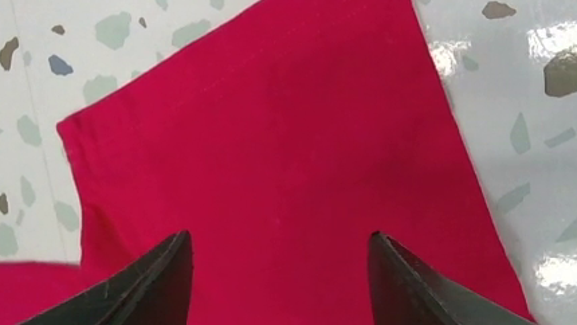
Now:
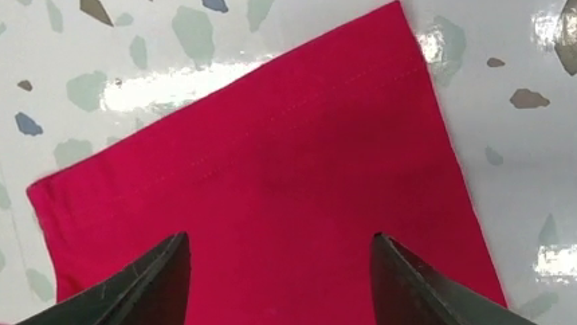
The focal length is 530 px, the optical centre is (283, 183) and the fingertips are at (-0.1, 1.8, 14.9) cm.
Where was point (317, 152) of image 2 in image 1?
[315, 70]
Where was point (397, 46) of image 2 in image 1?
out of view
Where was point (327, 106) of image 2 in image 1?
[323, 28]
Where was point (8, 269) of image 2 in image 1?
[38, 203]
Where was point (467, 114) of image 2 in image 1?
[446, 28]
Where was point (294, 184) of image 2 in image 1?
[296, 101]
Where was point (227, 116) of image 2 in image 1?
[237, 43]
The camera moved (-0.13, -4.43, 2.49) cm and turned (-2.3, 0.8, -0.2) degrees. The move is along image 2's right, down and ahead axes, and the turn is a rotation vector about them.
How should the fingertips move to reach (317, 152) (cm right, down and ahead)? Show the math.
Match in image 1: (315, 70)
Lens distortion: small
With the camera's turn undone = (315, 70) rotated by (2.3, -0.8, 0.2) degrees = (308, 48)
Shift in y = 48 - 152 = -104 px
Pixels from centre = 48 - 183 = -135 px
Depth = (focal length * move down - pixels from centre * move ahead) / shift = (530 * (-4.43) - (-135) * 2.49) / (-104) = (-2347.9 - (-336.15)) / (-104) = -2011.75 / (-104) = 19.3 cm
Right of the camera = (x - centre x) * depth / focal length = (317 - 283) * 19.3 / 530 = 1.2 cm
Down from the camera = (y - centre y) * depth / focal length = (152 - 183) * 19.3 / 530 = -1.1 cm
From the fingertips = (right, down, depth) - fingertips = (1.2, -1.1, 19.3) - (-0.1, 1.8, 14.9) = (1.3, -2.9, 4.4) cm
Between the fingers? no
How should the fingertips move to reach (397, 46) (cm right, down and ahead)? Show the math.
Match in image 1: out of view, so can't triangulate
Estimated depth ~ 17.6 cm
Right of the camera = (x - centre x) * depth / focal length = (397 - 283) * 17.6 / 530 = 3.8 cm
Down from the camera = (y - centre y) * depth / focal length = (46 - 183) * 17.6 / 530 = -4.5 cm
From the fingertips = (right, down, depth) - fingertips = (3.8, -4.5, 17.6) - (-0.1, 1.8, 14.9) = (3.9, -6.3, 2.7) cm
Between the fingers? no
